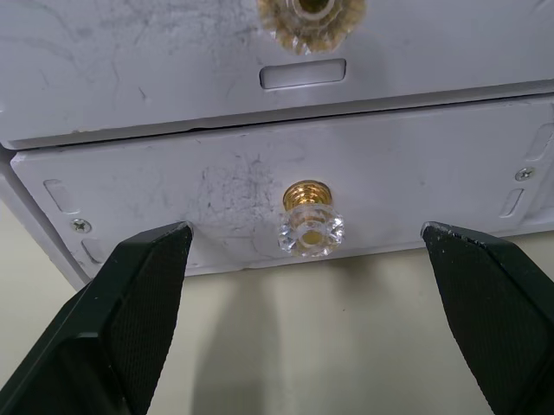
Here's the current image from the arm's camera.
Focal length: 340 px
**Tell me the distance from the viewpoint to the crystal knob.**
Maybe 8.4 cm.

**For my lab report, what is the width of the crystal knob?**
I'd estimate 1.6 cm.

